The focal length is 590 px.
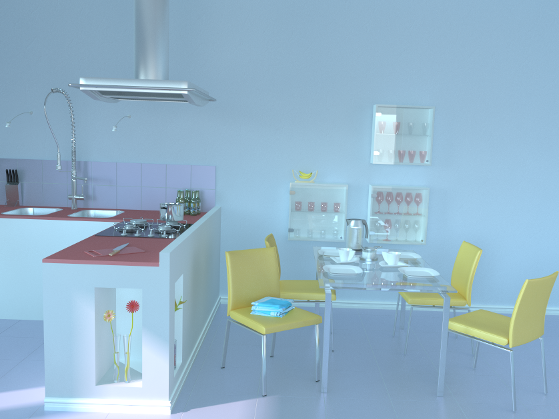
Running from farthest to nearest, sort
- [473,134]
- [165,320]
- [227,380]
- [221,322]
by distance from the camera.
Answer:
[473,134], [221,322], [227,380], [165,320]

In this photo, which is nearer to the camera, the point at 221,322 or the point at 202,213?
the point at 221,322

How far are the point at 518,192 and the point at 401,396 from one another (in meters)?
2.29

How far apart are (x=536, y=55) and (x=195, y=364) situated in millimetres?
3435

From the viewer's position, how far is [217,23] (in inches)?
181

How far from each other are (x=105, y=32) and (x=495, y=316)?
3.49 meters

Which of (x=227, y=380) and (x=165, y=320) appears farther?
(x=227, y=380)

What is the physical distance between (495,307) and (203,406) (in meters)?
2.82

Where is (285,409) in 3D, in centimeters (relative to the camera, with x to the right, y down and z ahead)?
(3, 101, 297)

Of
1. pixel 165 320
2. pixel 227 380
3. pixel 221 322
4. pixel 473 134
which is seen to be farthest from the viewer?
pixel 473 134

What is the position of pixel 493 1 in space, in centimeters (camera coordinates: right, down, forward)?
(165, -160, 452)

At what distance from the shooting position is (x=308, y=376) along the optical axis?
11.1 ft

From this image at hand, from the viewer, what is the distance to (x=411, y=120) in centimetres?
448

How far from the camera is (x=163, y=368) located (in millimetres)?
2870

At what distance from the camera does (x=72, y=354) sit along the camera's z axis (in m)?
2.87

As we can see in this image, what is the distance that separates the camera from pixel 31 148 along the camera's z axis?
474cm

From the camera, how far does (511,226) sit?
4.72 m

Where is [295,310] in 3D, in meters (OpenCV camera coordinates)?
(0.09, 0.58, 3.38)

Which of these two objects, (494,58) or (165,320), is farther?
(494,58)

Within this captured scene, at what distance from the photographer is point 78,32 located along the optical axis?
4628 millimetres

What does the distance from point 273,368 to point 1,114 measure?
118 inches

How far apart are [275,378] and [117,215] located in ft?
5.96

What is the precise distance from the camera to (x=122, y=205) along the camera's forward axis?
476 centimetres
